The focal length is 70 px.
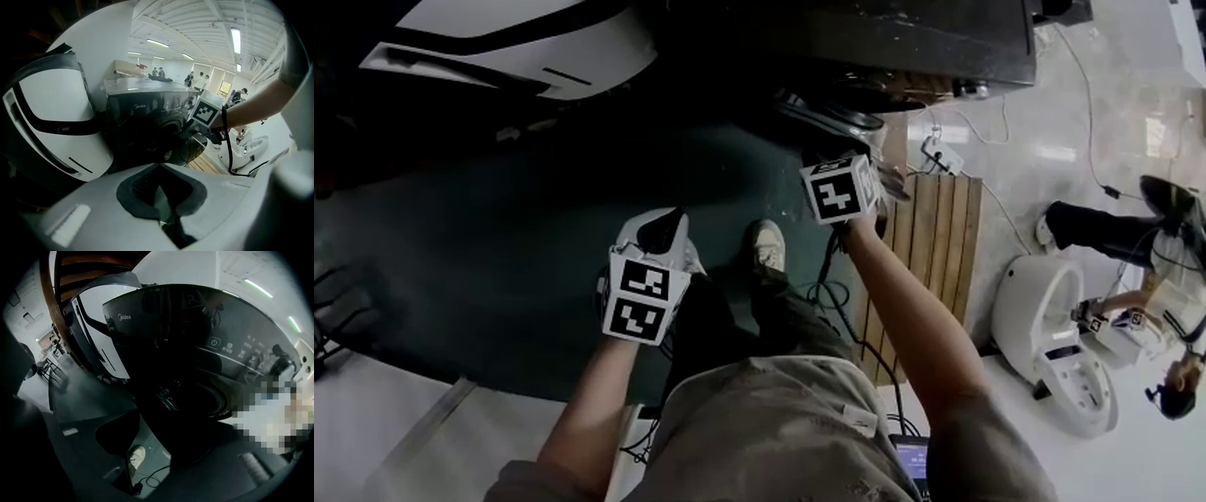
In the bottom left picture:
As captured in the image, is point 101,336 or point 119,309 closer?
point 119,309

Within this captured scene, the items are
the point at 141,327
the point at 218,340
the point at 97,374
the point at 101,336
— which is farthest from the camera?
the point at 97,374

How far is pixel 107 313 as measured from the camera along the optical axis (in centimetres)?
15.2

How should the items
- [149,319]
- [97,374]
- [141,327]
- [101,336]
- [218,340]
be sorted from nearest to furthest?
[218,340]
[149,319]
[141,327]
[101,336]
[97,374]

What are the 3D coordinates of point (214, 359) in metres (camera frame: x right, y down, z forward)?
(0.103, -0.027, 0.109)

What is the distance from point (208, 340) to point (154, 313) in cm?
9.9

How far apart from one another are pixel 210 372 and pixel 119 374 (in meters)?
0.712

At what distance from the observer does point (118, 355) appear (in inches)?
20.18

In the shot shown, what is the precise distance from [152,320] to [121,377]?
685mm

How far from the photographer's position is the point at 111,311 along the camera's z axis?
0.463 ft

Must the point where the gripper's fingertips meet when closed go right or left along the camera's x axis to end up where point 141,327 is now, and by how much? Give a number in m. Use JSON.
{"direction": "left", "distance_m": 0.023}

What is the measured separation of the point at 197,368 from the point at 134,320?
168mm

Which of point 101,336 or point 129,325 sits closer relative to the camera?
point 129,325

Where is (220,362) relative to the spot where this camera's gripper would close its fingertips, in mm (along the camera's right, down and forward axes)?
(121, -75, 1)

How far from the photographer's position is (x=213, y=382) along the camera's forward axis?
0.479ft

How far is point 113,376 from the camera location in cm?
73.6

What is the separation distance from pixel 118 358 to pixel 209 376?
22.54 inches

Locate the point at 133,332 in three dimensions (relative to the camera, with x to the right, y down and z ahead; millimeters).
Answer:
(-52, -101, 157)

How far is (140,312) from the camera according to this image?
11.5cm

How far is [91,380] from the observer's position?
3.316ft

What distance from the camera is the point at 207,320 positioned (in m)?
0.078

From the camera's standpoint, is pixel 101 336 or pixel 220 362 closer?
pixel 220 362

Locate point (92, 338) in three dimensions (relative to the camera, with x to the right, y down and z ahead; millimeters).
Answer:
(-448, -260, 397)

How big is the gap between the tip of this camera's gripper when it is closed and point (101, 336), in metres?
0.542

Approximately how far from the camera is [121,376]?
69.3 centimetres

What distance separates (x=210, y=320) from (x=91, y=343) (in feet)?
2.280
